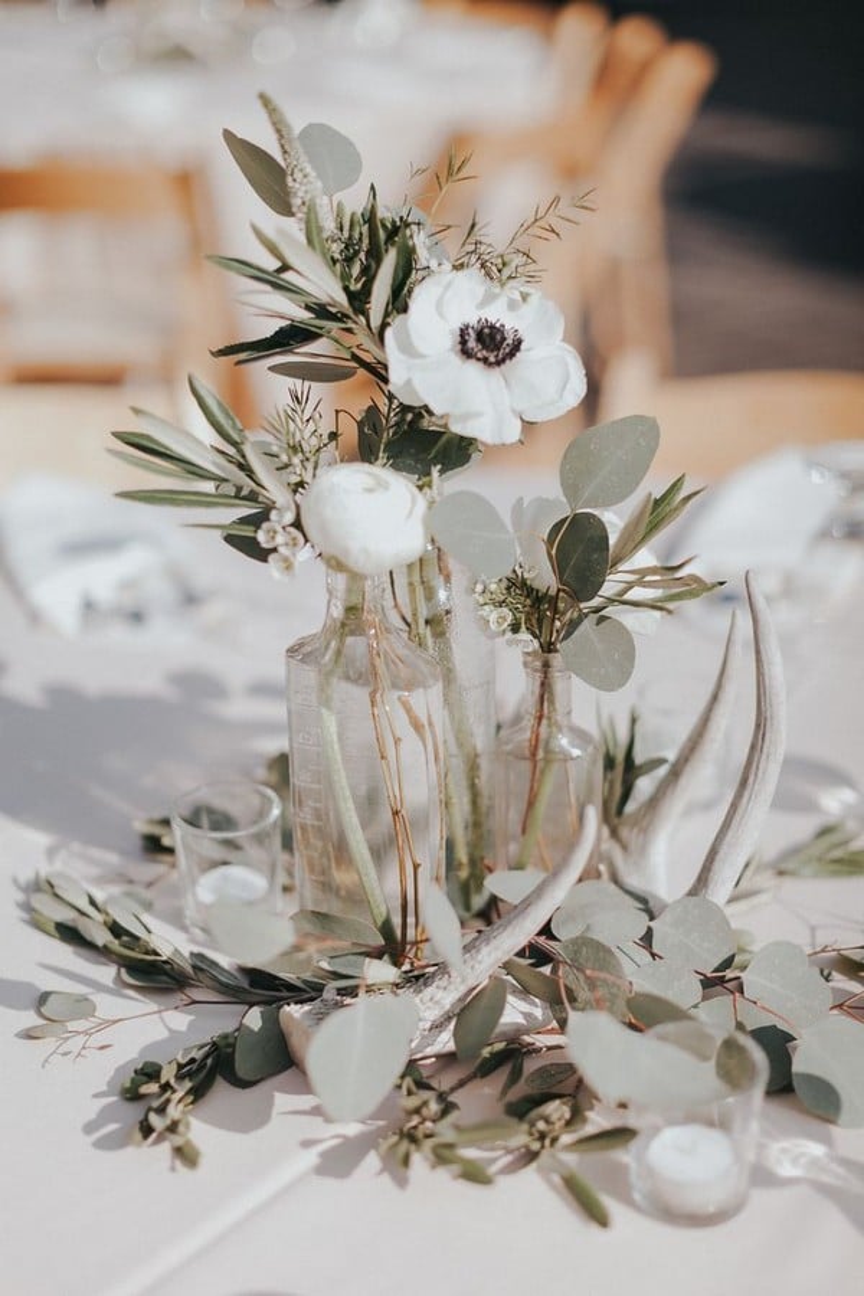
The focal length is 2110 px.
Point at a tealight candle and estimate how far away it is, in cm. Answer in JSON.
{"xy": [693, 1171], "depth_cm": 76.2}
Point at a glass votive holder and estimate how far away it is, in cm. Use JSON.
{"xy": [703, 1139], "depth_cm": 77.0}
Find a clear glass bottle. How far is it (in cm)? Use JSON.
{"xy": [365, 762], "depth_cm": 86.6}
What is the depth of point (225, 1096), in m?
0.835
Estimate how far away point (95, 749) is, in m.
1.142
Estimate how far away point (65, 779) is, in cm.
110.4
